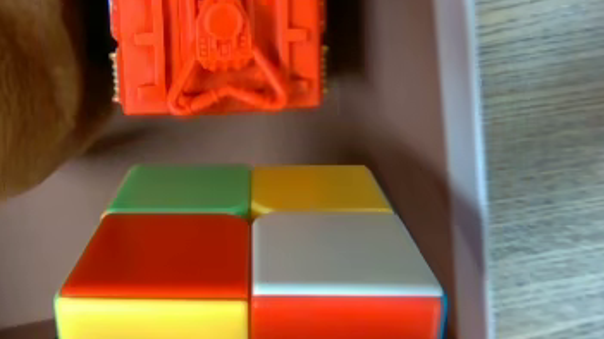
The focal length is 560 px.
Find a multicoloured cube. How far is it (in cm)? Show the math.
Pixel: (252, 298)
Opposite edges: (55, 312), (444, 312)
Span in the image = 444 - 55 = 389 px
Real span ≈ 5.0 cm
Distance from the camera = focal length * real span / span in the image = 560 * 5.0 / 389 = 7.2 cm
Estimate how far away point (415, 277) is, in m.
0.074
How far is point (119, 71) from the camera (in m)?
0.119
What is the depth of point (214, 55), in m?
0.118
